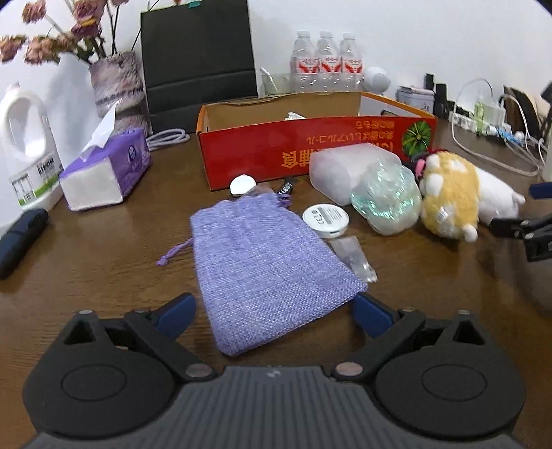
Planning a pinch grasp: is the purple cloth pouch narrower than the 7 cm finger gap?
no
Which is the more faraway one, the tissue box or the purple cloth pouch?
the tissue box
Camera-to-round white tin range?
22.3 cm
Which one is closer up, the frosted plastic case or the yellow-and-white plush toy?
the yellow-and-white plush toy
